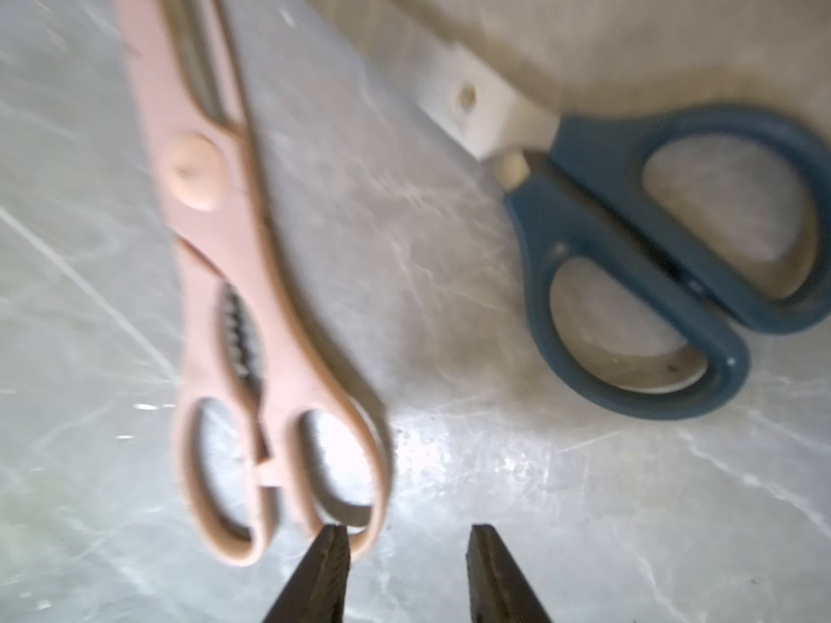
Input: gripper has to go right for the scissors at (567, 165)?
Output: yes
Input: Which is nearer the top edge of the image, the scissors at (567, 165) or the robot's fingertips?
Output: the scissors at (567, 165)
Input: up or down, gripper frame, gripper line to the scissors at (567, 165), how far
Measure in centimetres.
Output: up by 8.0 centimetres
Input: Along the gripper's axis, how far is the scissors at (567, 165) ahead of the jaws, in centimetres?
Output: 3.1 centimetres
